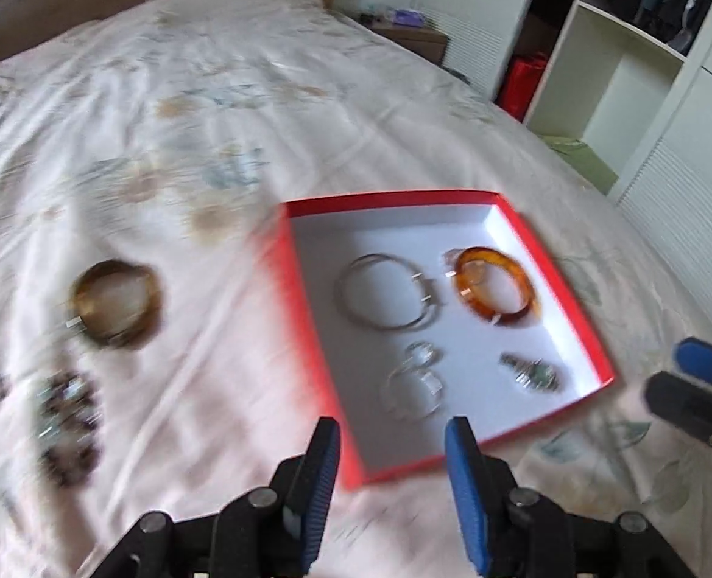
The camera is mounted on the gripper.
> How distant is point column 385, row 555 from point column 549, row 540 (centimeters)? Number only.
14.8
> How distant is point column 645, row 444 from point column 535, row 51 (centimeters)? Number only.
170.0
> How distant is point column 147, row 474 from point column 407, row 496 (centimeters)? Number only.
16.2
> Looking at this photo, what's the depth of point column 147, row 474 (centimeters)? Number only.
18.6
> Does the camera see point column 535, row 51 from a shorter distance than point column 296, row 337? Yes or no?
No
> What depth does the camera see point column 645, row 444 at (centimeters)? Number only.
22.0
> Estimate how far from the lens point column 385, row 555 is. Report lengths in centimeters. Number only.
16.5
